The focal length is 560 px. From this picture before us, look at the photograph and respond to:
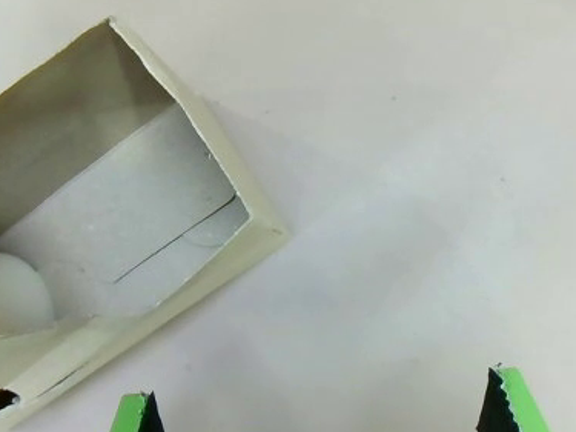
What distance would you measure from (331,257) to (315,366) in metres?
0.05

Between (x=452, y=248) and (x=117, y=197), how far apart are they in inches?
6.07

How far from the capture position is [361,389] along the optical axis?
23.0 centimetres

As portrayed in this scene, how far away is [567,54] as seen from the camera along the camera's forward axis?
0.24 metres

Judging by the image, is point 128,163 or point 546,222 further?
point 128,163

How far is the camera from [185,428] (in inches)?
9.35

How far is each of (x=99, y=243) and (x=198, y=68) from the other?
0.10m

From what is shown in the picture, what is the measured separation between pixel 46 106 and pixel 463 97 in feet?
0.57

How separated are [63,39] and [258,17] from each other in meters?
0.11

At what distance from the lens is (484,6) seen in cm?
24.4

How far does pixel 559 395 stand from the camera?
0.712 ft

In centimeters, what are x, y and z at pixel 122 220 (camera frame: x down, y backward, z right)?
(0.2, -25.4, -7.8)

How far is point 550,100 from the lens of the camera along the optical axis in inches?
9.23

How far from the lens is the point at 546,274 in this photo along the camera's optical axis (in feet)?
0.74

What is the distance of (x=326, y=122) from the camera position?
0.25 m

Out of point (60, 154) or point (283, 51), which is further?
point (283, 51)

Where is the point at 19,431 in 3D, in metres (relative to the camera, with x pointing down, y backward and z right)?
(0.108, -0.248, -0.138)

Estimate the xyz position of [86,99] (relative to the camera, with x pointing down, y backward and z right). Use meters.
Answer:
(-0.046, -0.205, -0.078)

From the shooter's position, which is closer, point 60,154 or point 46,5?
point 60,154

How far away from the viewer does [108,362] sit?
246 mm

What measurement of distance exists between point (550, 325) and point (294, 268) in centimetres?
11.6
